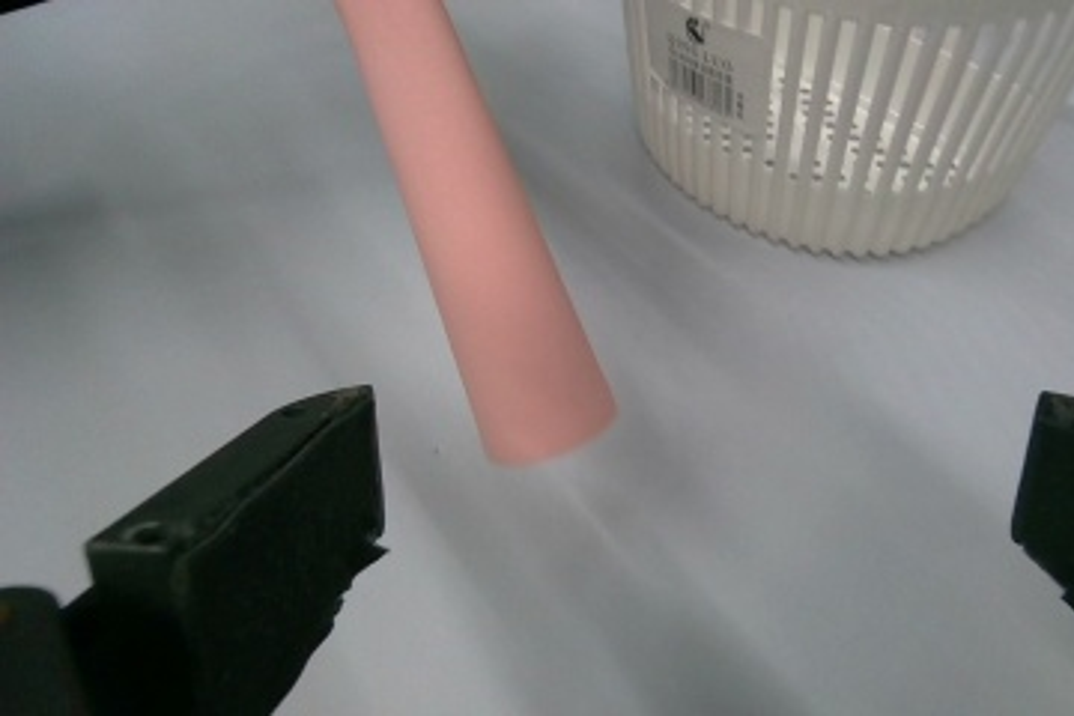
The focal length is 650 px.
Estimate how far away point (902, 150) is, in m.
0.179
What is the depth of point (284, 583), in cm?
6.8
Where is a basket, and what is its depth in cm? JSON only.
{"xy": [845, 117], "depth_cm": 17.4}
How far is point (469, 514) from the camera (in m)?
0.176
